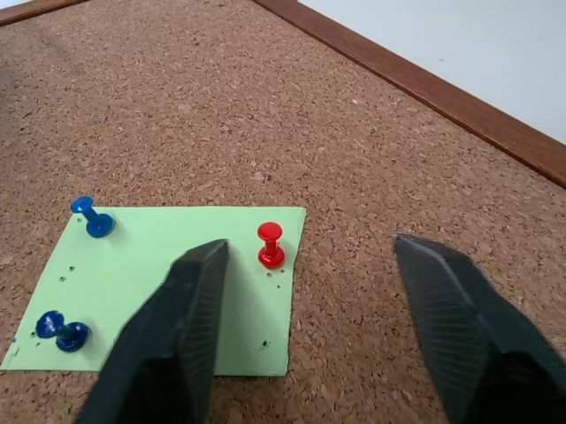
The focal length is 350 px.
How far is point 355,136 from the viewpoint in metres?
0.14

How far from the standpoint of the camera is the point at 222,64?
171 millimetres

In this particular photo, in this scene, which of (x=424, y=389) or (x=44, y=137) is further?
(x=44, y=137)

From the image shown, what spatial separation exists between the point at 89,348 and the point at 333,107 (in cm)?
12.4

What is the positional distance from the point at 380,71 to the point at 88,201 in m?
0.13

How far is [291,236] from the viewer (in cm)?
11.0

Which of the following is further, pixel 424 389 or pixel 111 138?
pixel 111 138

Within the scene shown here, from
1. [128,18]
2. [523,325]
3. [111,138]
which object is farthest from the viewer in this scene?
[128,18]

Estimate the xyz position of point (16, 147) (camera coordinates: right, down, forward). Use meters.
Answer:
(-0.107, -0.027, 0.142)

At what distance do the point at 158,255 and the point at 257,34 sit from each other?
0.451ft

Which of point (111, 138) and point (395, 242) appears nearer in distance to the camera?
point (395, 242)

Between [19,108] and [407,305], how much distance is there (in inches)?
7.16

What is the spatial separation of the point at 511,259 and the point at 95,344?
122 millimetres

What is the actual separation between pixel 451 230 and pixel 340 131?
57mm

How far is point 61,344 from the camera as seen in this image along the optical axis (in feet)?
0.30

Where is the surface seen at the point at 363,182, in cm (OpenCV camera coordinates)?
(3.1, -1.1, 12.3)

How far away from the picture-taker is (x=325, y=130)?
5.49 inches

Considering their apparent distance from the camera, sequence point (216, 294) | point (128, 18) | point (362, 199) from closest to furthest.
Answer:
point (216, 294), point (362, 199), point (128, 18)

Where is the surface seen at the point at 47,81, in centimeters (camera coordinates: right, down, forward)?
(-11.3, -6.5, 17.0)

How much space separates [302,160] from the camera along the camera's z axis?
0.427ft

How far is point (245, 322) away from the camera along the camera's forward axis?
95 mm

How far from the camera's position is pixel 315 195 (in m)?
0.12

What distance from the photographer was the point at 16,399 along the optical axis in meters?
0.09
